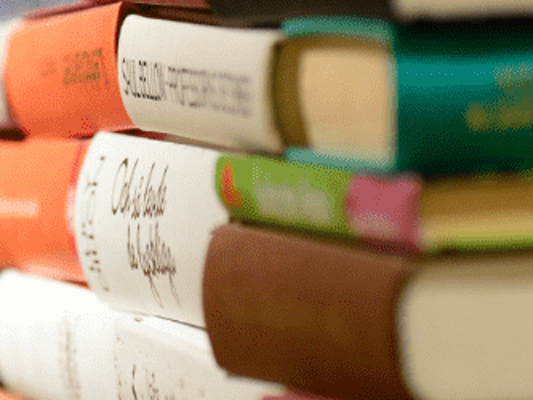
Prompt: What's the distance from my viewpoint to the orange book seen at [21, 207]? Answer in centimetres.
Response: 74.7

